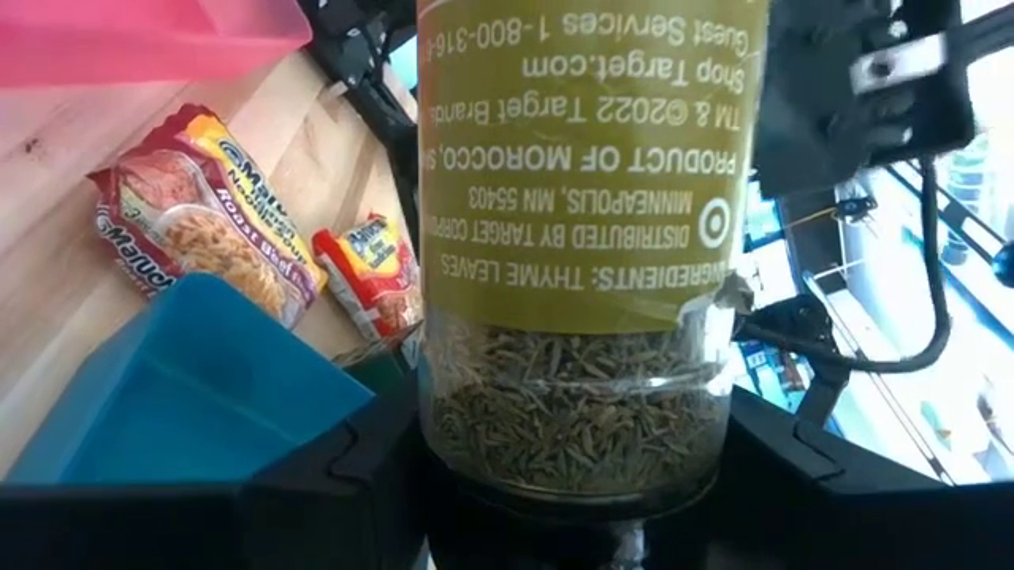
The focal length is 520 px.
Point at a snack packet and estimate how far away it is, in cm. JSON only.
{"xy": [192, 216], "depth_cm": 25.5}
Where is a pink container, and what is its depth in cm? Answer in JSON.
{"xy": [72, 40], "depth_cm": 22.5}
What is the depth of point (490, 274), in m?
0.066
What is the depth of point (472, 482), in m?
0.069
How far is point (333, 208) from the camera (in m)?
0.457
